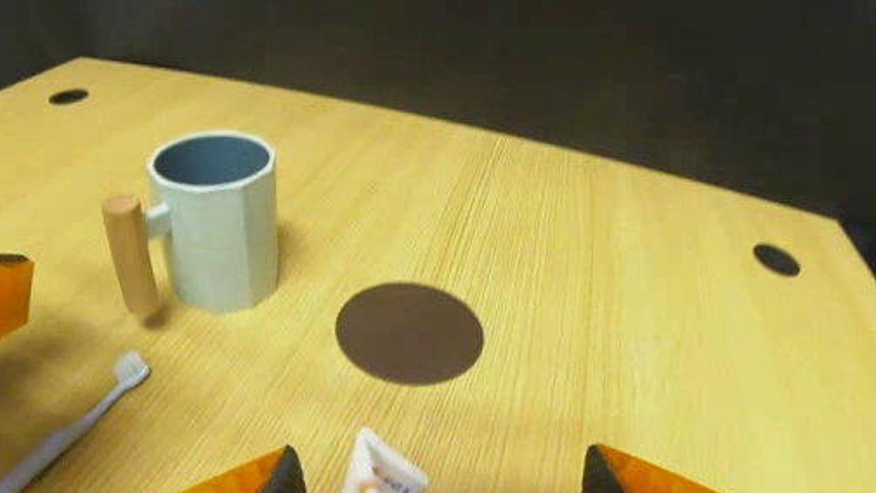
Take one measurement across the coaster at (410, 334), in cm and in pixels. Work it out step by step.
Physical size ≈ 8.7 cm
Opposite edges: (337, 335), (483, 335)
Size in pixels = 483 − 337 = 146 px
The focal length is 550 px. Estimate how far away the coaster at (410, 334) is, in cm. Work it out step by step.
Distance = focal length × physical size / size in pixels = 550 × 8.7 / 146 = 32.8 cm
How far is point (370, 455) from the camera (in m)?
0.231
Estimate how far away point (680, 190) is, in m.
0.535
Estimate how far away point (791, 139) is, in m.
0.494
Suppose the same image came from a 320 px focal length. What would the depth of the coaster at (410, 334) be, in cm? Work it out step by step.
Distance = focal length × physical size / size in pixels = 320 × 8.7 / 146 = 19.1 cm
